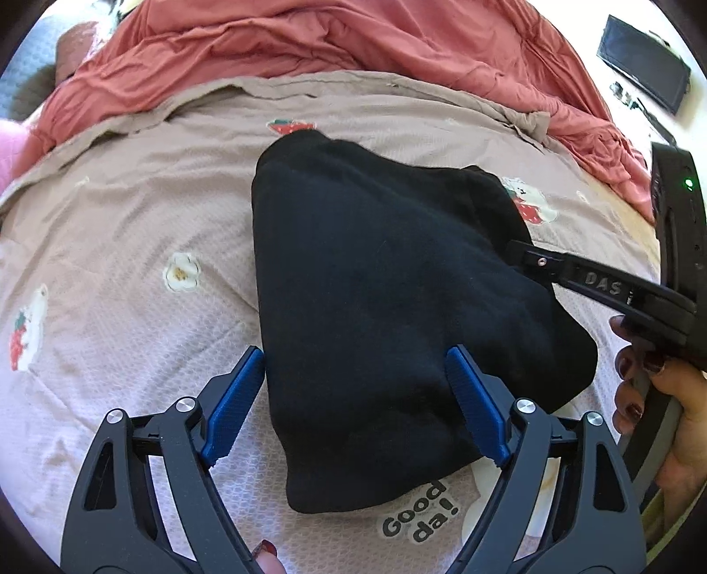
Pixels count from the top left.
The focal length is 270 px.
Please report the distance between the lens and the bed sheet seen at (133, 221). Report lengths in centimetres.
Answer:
18.9
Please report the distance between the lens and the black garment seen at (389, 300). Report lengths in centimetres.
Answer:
12.1
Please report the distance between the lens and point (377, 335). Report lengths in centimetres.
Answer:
11.1
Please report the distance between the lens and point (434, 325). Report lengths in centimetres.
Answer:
11.8
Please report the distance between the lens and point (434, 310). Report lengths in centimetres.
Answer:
12.2
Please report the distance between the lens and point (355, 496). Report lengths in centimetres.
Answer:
8.5
